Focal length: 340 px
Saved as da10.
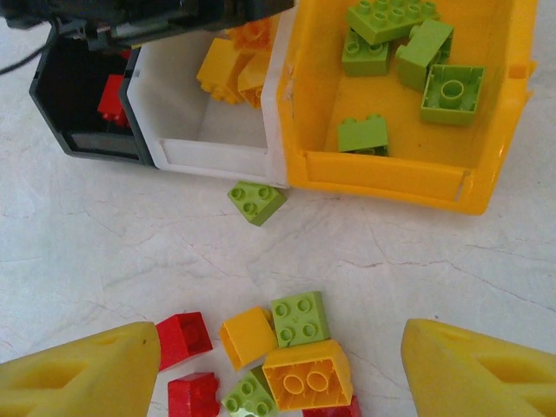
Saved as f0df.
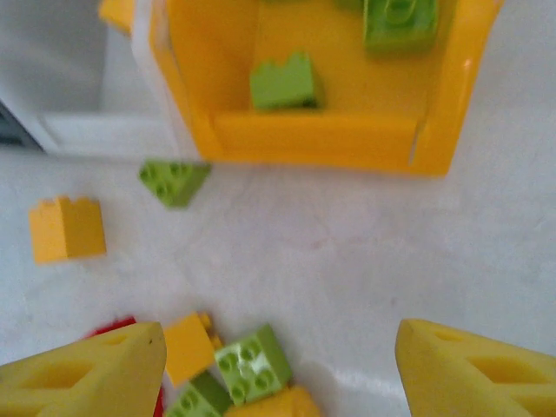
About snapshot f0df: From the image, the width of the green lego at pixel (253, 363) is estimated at 36 mm.
